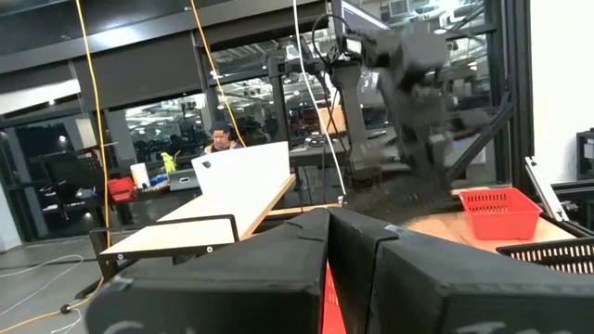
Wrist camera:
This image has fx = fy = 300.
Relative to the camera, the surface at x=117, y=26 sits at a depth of 2.91 m.
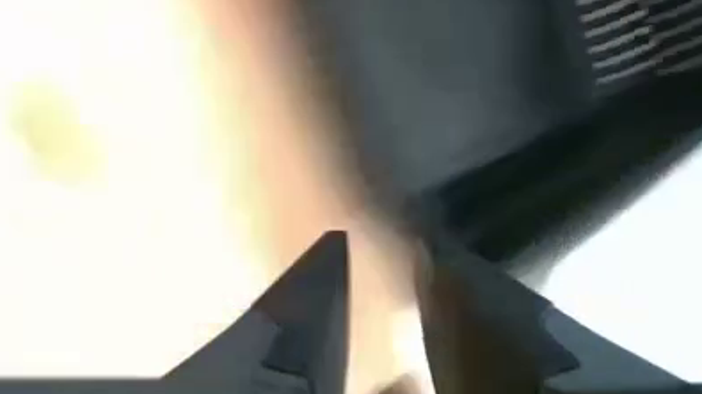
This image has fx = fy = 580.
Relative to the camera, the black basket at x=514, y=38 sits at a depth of 0.40 m.
